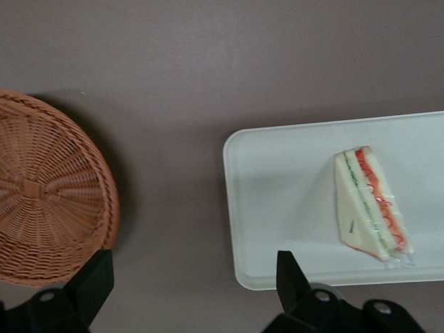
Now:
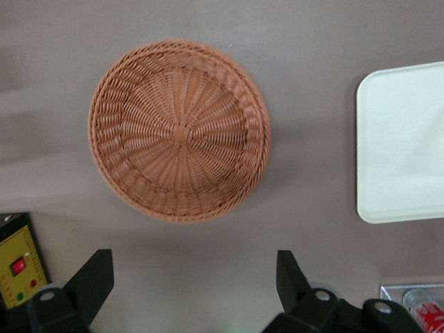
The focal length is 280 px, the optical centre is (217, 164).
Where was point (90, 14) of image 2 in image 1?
out of view
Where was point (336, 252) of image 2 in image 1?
[219, 316]
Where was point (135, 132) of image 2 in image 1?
out of view
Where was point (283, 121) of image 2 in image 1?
[148, 177]
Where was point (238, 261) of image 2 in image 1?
[115, 322]
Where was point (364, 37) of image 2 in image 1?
[228, 91]
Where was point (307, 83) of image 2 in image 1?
[171, 137]
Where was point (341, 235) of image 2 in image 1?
[223, 299]
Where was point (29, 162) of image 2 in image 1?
out of view
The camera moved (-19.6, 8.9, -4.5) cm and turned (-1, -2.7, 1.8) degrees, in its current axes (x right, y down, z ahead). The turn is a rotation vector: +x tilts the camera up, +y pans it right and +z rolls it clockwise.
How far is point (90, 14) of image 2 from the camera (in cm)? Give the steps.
Same point in image 1: out of view, so can't triangulate
Depth ≈ 44.8 cm
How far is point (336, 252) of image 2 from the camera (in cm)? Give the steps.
Same point in image 1: (219, 316)
Lens distortion: small
With the camera's turn undone = (219, 316) rotated by (1, 2.7, -1.8) degrees = (237, 310)
Shift in x = 237 − 336 = -99 px
Pixels from centre = 237 − 217 = 20 px
Depth = (focal length × move right − pixels from centre × move ahead) / shift = (280 × (-19.6) − 20 × (-4.5)) / (-99) = (-5488 − (-90)) / (-99) = -5398 / (-99) = 54.5 cm
